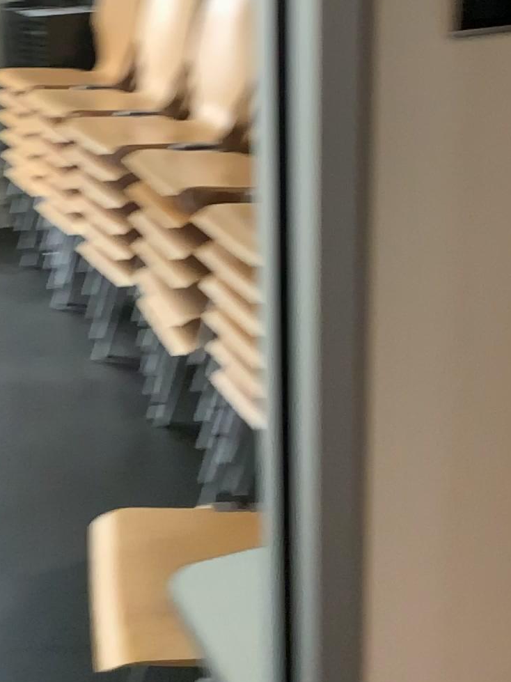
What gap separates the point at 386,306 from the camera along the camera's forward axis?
771mm

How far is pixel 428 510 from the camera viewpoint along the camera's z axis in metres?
0.85

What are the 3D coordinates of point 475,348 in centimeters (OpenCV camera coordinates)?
(16, 0, 81)

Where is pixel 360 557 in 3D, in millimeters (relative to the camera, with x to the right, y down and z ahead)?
(76, 156, 836)

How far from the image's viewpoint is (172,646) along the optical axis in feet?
6.43

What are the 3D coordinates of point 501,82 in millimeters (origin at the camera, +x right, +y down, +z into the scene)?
(165, -173, 735)

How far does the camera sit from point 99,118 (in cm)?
223

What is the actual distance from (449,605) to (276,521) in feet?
1.57

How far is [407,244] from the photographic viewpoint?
756 mm

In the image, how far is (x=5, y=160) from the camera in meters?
2.29

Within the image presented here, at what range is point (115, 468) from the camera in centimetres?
272

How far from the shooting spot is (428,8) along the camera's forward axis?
27.2 inches

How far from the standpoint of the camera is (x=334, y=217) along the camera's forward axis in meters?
0.72
